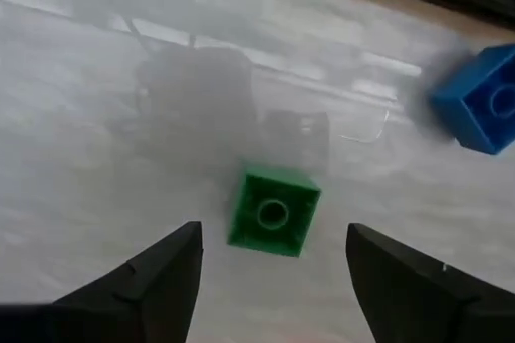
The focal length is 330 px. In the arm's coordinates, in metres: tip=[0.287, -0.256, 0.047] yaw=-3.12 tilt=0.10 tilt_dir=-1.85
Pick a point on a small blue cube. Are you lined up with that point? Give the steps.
Small blue cube: pixel (495, 84)
Where the gripper would land: (270, 209)
Offset right in the picture ≈ 0.090 m
Offset up in the picture ≈ 0.051 m
Picture right, in the arm's axes = (cos(yaw), sin(yaw)) = (cos(-3.12), sin(-3.12)) = (-1.000, -0.022)
Picture up, in the arm's axes = (-sin(yaw), cos(yaw)) = (0.022, -1.000)
Move = offset right × picture right + offset up × picture up = 0.090 × (-1.000, -0.022) + 0.051 × (0.022, -1.000) = (-0.089, -0.053) m
New position = tip + move = (0.287, -0.256) + (-0.089, -0.053) = (0.198, -0.309) m
Distance to move = √((-0.089)² + (-0.053)²) = 0.104 m
Lined up (within 0.02 m)? 0.104 ≥ 0.02, so no
